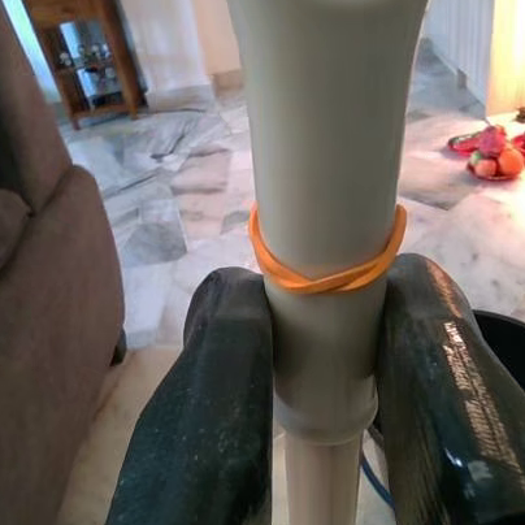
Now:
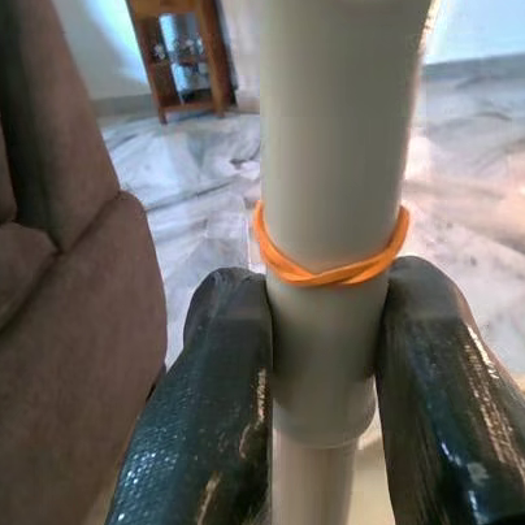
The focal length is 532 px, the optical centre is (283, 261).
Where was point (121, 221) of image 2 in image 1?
[79, 190]
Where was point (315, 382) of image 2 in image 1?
on the gripper
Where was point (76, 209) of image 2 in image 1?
[41, 177]
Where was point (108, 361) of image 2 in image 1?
[84, 309]
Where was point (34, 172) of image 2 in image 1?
[1, 145]
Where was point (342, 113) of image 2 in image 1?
moved
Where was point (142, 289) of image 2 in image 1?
[103, 249]
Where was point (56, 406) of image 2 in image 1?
[50, 340]
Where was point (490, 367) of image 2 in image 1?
on the gripper
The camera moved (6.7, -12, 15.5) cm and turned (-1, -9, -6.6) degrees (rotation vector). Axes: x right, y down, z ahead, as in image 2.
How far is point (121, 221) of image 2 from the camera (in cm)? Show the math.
In image 1: (79, 190)
Lens distortion: small
Corrected for the turn = (79, 190) rotated by (1, 9, 6.6) degrees = (179, 167)
Parallax in x = 179 - 121 = 58 px
Pixels from centre = 179 - 283 = -104 px
Depth = (focal length * move right - pixels from centre * move ahead) / parallax = (532 * 6.7 - (-104) * 15.5) / 58 = (3564.4 - (-1612)) / 58 = 5176.4 / 58 = 89.2 cm
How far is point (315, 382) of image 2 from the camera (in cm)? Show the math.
In image 1: it moves with the camera, so can't triangulate
Depth ~ 9.1 cm
